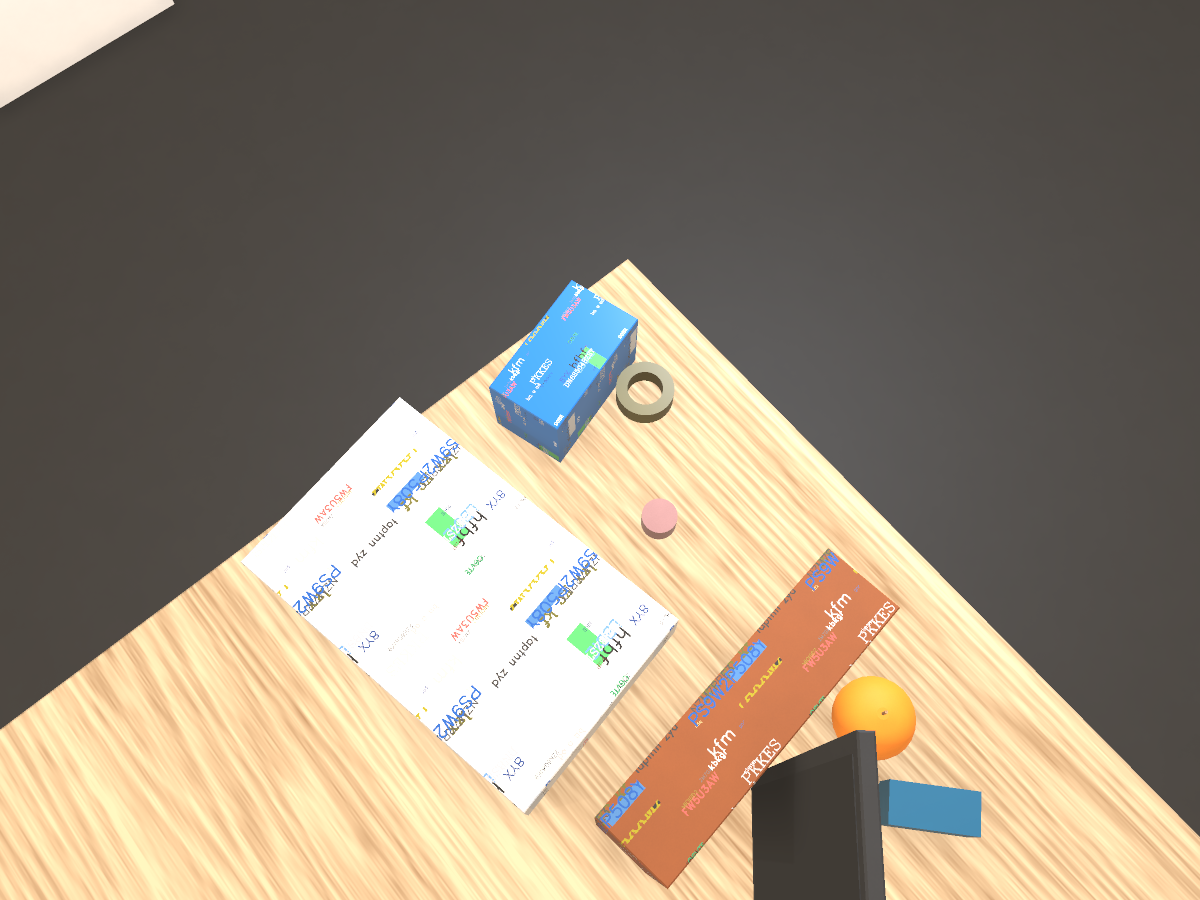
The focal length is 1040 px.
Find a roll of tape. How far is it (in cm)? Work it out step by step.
Pixel: (652, 376)
Opposite edges: (645, 362), (645, 422)
Size in the image = 422 - 362 = 60 px
Physical size ~ 5.7 cm
Distance from the camera = focal length * physical size / size in the image = 1040 * 5.7 / 60 = 98.8 cm
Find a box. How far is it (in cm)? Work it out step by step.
Pixel: (564, 370)
Opposite edges: (517, 434), (612, 304)
Size in the image = sqrt((612 - 517)**2 + (434 - 304)**2) = 161 px
Physical size ~ 13.9 cm
Distance from the camera = focal length * physical size / size in the image = 1040 * 13.9 / 161 = 89.8 cm
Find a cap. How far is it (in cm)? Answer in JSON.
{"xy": [659, 518], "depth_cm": 88.8}
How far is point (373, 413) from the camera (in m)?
1.664
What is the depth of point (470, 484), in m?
0.862
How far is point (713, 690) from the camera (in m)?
0.580
